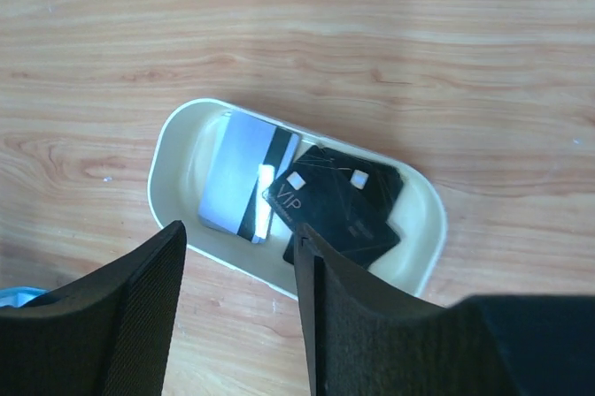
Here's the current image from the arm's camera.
Right now, the silvery credit card seen at (257, 146) is 13.5 cm from the gripper tips.
To grasp the black VIP credit card seen at (312, 196), the jaws have to slide right.
